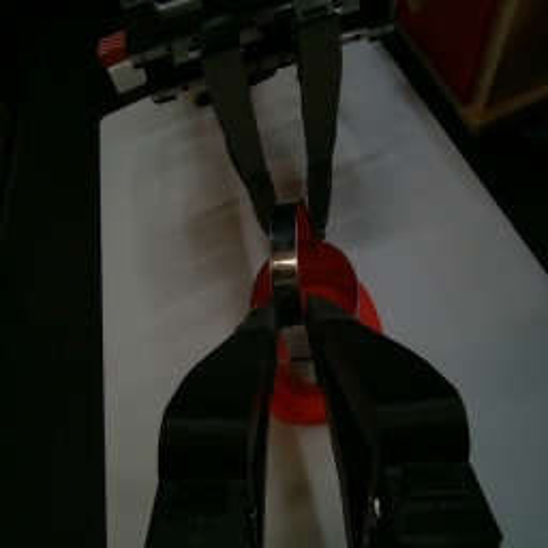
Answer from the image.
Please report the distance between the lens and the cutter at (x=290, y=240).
13.7 cm.

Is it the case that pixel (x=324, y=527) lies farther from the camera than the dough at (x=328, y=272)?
No.

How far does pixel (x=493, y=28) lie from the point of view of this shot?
20.1 cm.

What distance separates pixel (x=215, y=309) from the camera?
21.2 cm.

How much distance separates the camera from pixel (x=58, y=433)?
19.4 cm.

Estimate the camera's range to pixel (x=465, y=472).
6.9 cm.

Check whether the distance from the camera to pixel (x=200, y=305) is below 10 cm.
No.

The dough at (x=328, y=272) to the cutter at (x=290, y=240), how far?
5.6 cm.

